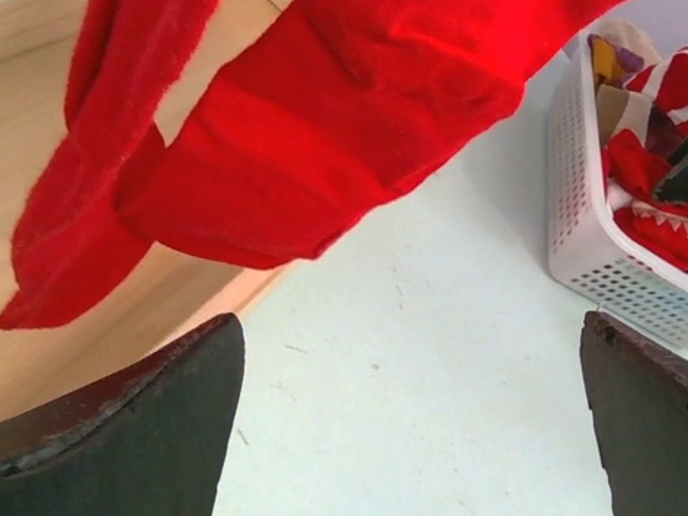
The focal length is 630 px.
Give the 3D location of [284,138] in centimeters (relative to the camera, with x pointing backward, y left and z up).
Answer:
(-17.8, 1.6, 3.3)

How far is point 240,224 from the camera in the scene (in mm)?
212

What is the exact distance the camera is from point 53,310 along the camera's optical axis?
0.208 meters

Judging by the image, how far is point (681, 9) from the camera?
75.2 cm

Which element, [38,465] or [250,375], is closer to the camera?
[38,465]

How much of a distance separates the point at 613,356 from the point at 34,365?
297mm

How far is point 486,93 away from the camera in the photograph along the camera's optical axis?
15.6cm

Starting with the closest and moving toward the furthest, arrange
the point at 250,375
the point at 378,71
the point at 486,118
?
the point at 378,71 → the point at 486,118 → the point at 250,375

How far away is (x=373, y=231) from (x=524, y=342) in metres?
0.155

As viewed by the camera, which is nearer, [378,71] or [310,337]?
[378,71]

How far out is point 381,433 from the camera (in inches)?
15.78

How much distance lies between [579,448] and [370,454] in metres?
0.187

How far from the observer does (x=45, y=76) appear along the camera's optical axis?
1.384 ft

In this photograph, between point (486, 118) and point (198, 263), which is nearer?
point (486, 118)

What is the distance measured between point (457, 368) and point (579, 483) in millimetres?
127

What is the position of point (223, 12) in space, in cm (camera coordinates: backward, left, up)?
(-53.4, 9.9, 20.6)

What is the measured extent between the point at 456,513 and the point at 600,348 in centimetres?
30.4

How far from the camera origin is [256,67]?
15.7 cm

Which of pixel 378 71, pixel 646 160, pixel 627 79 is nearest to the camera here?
pixel 378 71

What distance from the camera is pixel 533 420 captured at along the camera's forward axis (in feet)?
1.517

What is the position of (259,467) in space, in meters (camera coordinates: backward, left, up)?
(-0.357, 0.046, -0.117)

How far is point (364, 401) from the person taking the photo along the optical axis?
0.408 meters

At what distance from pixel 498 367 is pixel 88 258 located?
34.7 cm
